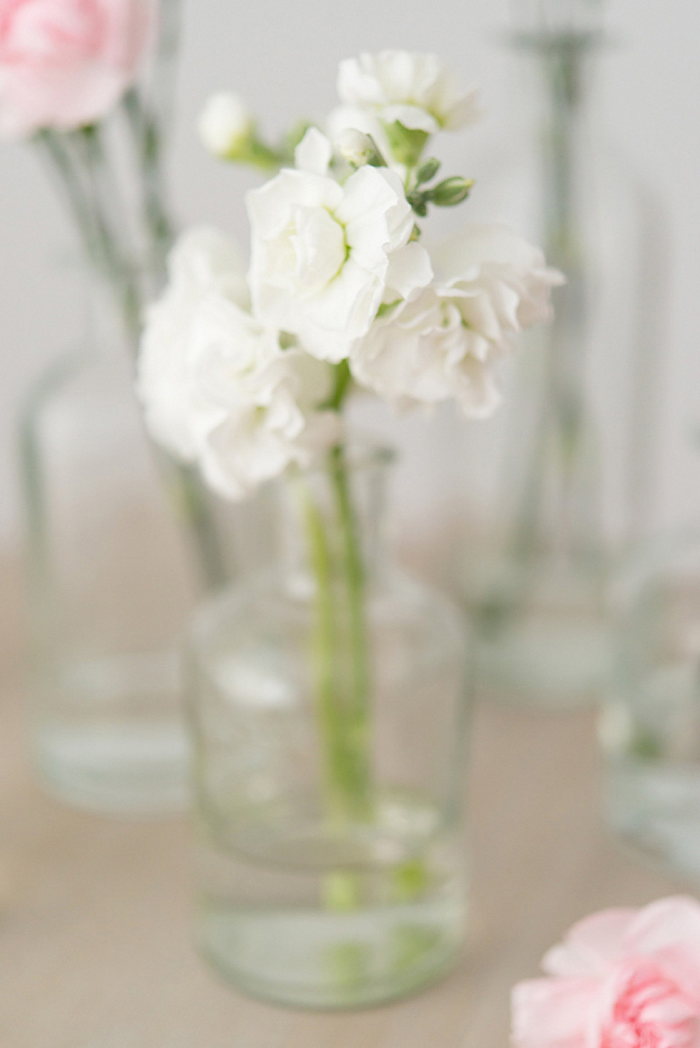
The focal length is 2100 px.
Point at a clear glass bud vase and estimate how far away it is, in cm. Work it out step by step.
Pixel: (568, 377)
Endpoints: (558, 703), (589, 5)
Size in pixels = sqrt((589 - 558)^2 + (703 - 5)^2) = 699 px
True size: about 21.0 cm
Distance from the camera = focal length * true size / size in pixels = 2100 * 21.0 / 699 = 63.1 cm
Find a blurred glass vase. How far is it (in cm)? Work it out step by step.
Pixel: (331, 757)
Endpoints: (327, 1005), (331, 452)
Size in pixels = sqrt((331 - 327)^2 + (1005 - 452)^2) = 553 px
True size: about 12.6 cm
Distance from the camera = focal length * true size / size in pixels = 2100 * 12.6 / 553 = 47.8 cm
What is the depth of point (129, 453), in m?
0.563
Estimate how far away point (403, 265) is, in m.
0.381
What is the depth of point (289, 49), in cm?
70.6
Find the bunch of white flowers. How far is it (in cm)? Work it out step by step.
Pixel: (333, 284)
Endpoints: (185, 457), (475, 92)
Size in pixels = sqrt((475 - 185)^2 + (457 - 92)^2) = 466 px
True size: about 8.8 cm
Distance from the camera = focal length * true size / size in pixels = 2100 * 8.8 / 466 = 39.7 cm
